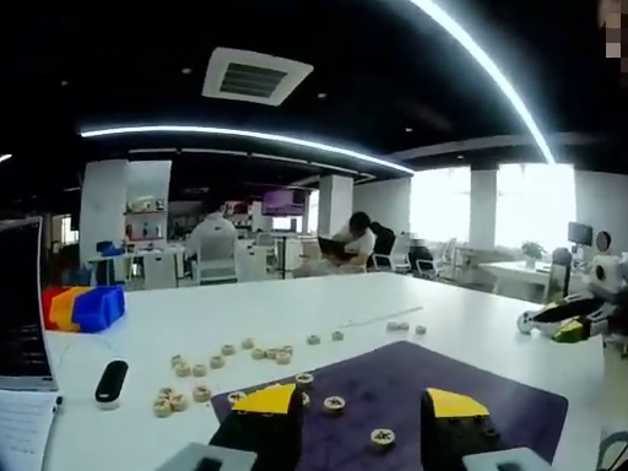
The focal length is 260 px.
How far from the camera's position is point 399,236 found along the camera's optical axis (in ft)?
12.620

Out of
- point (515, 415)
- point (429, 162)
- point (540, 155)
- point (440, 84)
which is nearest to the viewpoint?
point (515, 415)

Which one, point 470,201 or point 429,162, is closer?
point 470,201

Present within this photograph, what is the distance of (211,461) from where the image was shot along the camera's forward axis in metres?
0.048

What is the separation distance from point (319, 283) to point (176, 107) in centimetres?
309.6

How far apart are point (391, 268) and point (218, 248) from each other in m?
2.410

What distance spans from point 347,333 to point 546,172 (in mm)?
5016

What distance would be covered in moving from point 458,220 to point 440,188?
0.850 m

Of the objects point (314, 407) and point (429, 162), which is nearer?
point (314, 407)

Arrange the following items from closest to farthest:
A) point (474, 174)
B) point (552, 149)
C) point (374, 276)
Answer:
point (374, 276), point (552, 149), point (474, 174)

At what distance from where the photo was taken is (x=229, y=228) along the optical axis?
2.734m

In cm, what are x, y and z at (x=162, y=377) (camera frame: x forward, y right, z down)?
(31.8, -25.5, 20.9)

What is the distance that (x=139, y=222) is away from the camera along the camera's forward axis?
315.3cm

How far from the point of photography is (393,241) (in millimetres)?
3770

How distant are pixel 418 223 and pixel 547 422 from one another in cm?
584.9

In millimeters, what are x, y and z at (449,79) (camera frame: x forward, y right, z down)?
(2140, 1340, -1762)

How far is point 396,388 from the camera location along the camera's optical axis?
0.313 metres

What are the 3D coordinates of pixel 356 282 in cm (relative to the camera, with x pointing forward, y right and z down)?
(109.8, 18.3, 20.5)

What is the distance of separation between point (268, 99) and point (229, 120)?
3.572ft

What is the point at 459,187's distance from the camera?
4.780 meters

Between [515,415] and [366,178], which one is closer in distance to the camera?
[515,415]

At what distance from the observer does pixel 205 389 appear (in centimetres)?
29.0

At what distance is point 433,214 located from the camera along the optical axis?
17.353 ft
